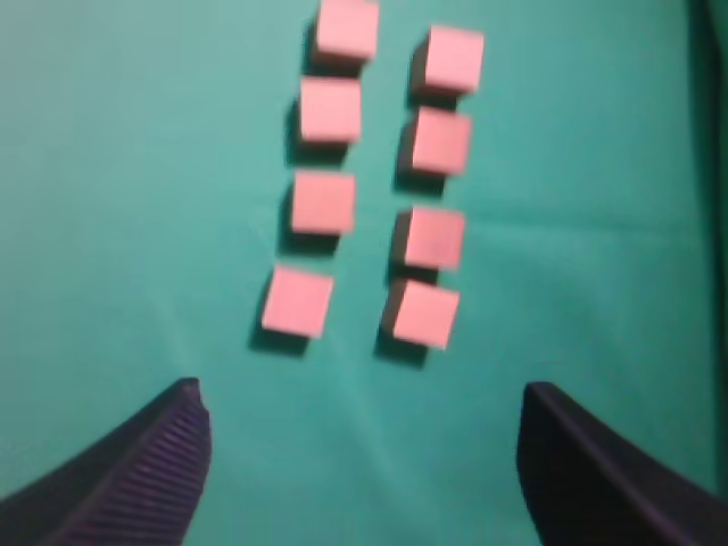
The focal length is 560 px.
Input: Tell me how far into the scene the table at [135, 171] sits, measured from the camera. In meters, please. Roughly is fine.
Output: 0.29m.
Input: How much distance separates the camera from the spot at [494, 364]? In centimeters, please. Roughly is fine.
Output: 33cm.
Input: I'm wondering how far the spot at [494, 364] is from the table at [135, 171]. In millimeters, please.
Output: 227mm.
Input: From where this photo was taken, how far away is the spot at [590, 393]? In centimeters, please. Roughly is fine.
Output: 35cm.
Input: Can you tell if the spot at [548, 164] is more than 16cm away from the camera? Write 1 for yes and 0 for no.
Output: 1
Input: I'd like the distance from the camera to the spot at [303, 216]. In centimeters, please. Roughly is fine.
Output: 28cm.
